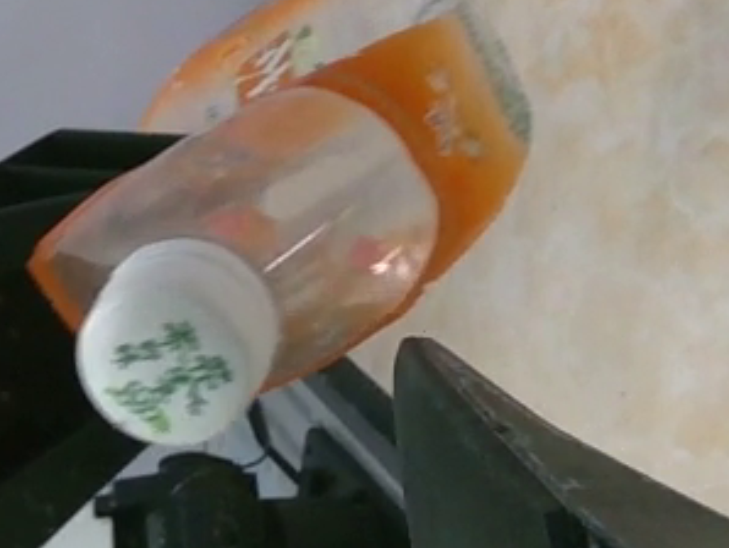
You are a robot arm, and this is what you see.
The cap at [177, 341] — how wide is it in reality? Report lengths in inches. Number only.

1.2

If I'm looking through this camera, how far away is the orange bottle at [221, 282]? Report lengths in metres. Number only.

0.167

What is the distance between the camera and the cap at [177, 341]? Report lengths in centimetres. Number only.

16.6

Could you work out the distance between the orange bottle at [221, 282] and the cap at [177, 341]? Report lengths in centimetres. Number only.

1.1

